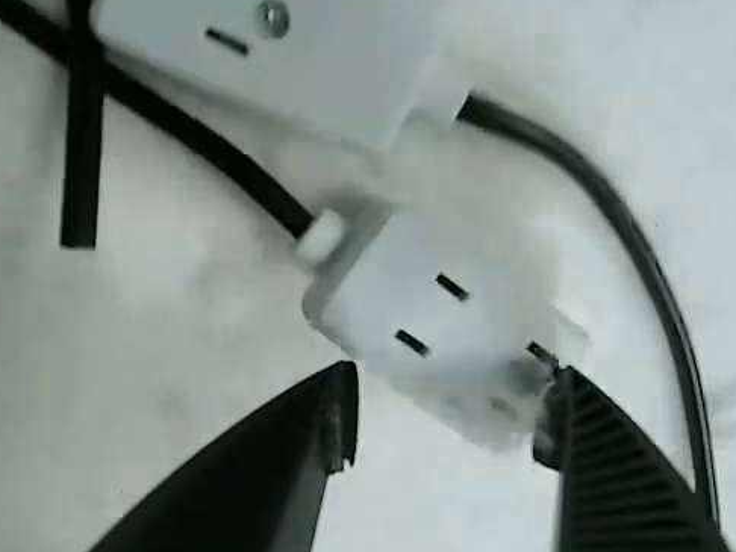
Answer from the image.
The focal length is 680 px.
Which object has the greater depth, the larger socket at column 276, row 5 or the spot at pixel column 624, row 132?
The spot at pixel column 624, row 132.

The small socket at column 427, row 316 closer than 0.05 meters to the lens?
No.

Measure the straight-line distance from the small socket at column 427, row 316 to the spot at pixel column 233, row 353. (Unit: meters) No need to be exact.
0.05 meters.

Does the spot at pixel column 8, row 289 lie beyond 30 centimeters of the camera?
No.

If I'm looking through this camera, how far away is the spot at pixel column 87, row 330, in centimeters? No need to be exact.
15 centimeters.

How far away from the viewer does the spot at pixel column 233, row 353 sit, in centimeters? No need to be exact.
15 centimeters.

